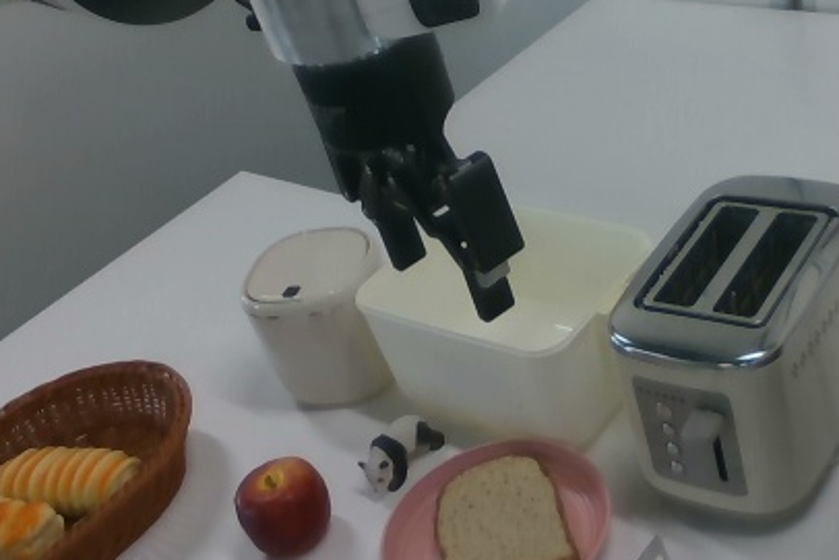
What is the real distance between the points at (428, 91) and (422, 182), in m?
0.05
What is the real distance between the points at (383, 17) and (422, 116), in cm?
6.2
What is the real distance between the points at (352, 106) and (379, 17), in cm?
5.3
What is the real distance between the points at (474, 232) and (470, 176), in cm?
2.9
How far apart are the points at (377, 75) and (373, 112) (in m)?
0.02
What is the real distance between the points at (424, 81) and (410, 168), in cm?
4.9
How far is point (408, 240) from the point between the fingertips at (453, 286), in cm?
4.6
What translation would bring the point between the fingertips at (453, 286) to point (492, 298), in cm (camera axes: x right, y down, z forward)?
2.6, 0.4, -5.4
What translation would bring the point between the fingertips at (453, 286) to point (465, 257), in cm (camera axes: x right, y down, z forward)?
1.2, -1.8, -7.0
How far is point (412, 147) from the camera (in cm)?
64.4
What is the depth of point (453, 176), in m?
0.63
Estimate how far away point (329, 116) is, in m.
0.64
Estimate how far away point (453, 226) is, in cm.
66.5
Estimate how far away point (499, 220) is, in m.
0.65
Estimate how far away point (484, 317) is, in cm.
68.8
